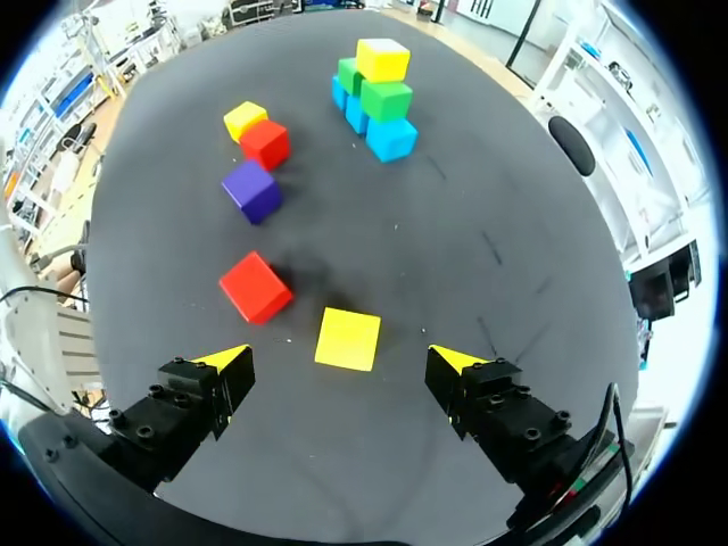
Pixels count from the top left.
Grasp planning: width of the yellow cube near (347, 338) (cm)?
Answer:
approximately 3 cm
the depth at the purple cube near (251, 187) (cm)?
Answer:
approximately 14 cm
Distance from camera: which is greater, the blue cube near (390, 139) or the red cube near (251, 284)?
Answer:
the blue cube
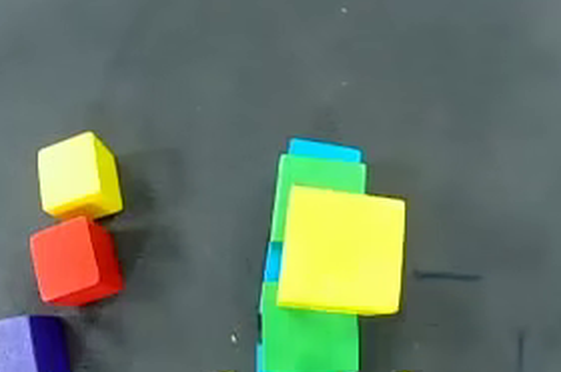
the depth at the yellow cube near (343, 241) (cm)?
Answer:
approximately 10 cm
